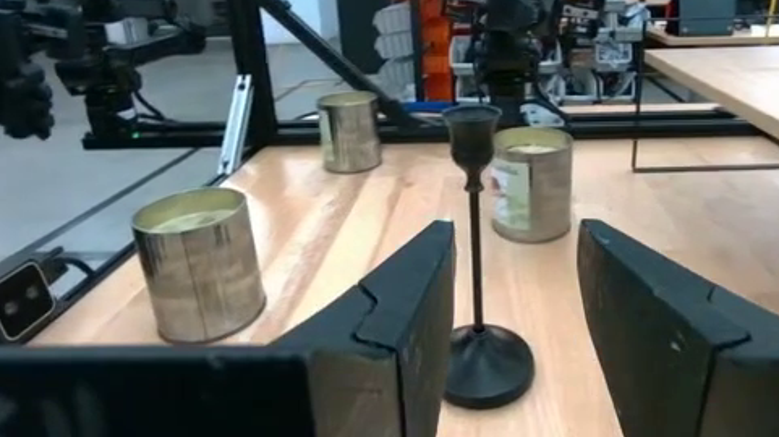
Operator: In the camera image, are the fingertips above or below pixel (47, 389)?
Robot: In the camera image, the fingertips are above pixel (47, 389).
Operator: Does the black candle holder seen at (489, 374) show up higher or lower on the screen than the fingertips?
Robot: In the shot, the black candle holder seen at (489, 374) appears lower than the fingertips.
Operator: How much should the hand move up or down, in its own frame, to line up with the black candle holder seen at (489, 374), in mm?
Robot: Shift 180 mm down.
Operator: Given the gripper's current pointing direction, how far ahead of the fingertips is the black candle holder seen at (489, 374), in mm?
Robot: About 150 mm, forward only.
